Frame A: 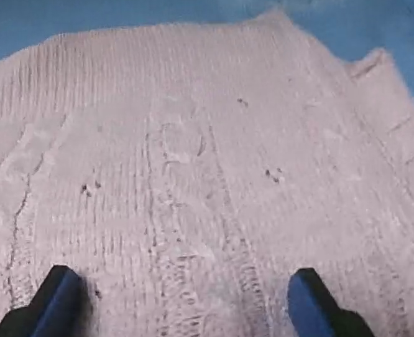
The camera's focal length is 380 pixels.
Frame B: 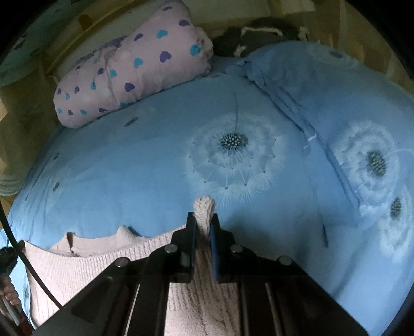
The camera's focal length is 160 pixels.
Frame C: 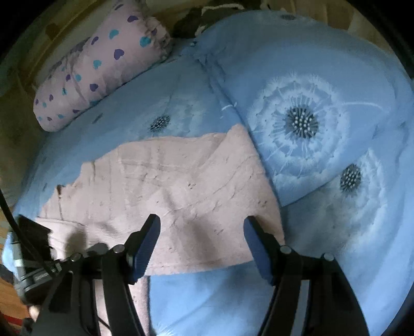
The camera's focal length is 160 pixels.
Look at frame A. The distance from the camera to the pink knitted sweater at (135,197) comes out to 145 mm.
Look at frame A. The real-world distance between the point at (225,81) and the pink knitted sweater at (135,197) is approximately 84 mm.
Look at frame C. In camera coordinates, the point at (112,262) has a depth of 62 mm.
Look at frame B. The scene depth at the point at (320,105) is 186 mm.
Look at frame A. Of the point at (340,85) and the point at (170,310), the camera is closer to the point at (170,310).
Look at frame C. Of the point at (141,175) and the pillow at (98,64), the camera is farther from the pillow at (98,64).
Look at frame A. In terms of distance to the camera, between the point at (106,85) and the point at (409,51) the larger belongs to the point at (409,51).
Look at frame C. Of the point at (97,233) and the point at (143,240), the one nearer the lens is the point at (143,240).
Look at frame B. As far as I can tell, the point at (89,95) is 493 mm from the camera.
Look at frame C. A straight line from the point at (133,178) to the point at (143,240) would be 150 mm long.
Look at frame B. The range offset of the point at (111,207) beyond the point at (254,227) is 80 mm.
